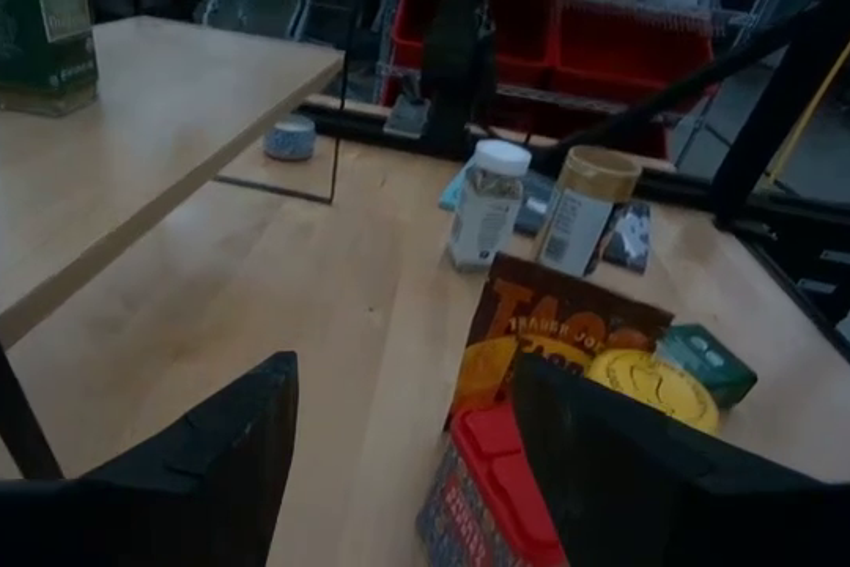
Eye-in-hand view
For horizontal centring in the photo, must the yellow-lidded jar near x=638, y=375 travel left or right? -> Left
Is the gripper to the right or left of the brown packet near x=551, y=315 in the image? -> Left
